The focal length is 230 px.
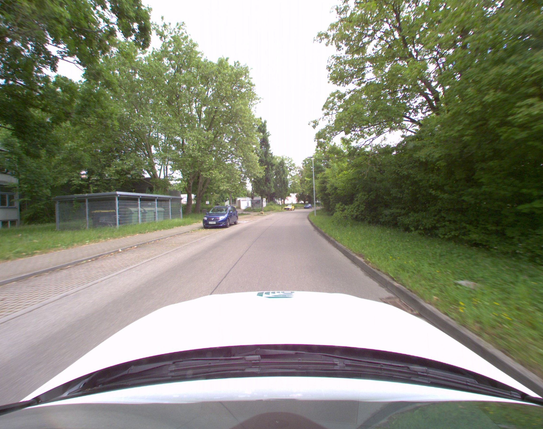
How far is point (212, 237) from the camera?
11.5m

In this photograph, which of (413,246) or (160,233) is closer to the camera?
(413,246)

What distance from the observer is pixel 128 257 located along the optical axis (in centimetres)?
731

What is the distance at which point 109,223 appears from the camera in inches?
597

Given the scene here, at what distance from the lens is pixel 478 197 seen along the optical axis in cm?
542

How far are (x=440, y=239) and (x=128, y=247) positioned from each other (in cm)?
1093

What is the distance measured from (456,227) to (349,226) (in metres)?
5.19

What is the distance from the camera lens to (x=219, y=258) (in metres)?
6.91

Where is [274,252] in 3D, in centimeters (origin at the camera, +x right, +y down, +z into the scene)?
(10, 121, 763)

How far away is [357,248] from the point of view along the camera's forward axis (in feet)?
22.3

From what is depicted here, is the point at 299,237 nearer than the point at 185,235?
Yes

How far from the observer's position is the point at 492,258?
4.80m

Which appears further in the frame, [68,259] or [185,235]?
[185,235]

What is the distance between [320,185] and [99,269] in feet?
74.9

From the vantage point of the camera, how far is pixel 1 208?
25.5 m

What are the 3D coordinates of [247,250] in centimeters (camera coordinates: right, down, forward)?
(-83, 121, 793)

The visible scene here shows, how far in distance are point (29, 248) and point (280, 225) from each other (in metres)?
13.2

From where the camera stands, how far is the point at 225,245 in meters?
9.21

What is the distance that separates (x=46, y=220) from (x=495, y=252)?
36746 mm

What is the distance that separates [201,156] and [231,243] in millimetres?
18572

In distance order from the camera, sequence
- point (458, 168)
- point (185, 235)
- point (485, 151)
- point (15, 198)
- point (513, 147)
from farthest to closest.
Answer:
point (15, 198)
point (185, 235)
point (458, 168)
point (485, 151)
point (513, 147)

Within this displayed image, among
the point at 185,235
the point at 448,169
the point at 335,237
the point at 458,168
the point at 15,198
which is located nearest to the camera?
the point at 458,168

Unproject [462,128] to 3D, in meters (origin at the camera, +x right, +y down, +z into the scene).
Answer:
(4.30, -1.92, 5.10)
